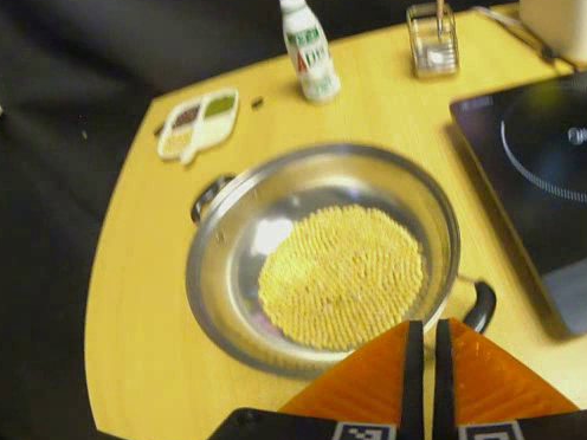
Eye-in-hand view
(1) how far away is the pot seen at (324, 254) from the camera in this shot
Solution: About 400 millimeters
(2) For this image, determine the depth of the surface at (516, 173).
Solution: About 321 millimeters
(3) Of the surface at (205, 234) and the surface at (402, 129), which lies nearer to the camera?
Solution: The surface at (205, 234)
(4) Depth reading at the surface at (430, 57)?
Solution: About 517 millimeters
